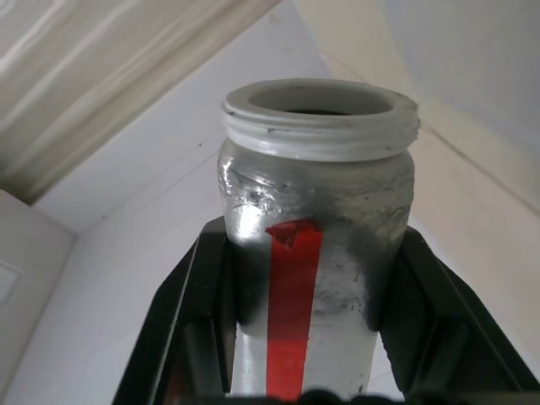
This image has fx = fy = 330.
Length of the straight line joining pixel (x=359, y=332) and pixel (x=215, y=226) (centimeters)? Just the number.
4

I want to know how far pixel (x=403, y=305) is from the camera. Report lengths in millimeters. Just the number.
70

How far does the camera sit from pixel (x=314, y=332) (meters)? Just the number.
0.08

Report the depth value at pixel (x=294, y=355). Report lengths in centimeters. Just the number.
8

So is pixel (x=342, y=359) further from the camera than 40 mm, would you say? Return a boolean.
true

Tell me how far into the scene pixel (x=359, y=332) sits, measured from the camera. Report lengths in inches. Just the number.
3

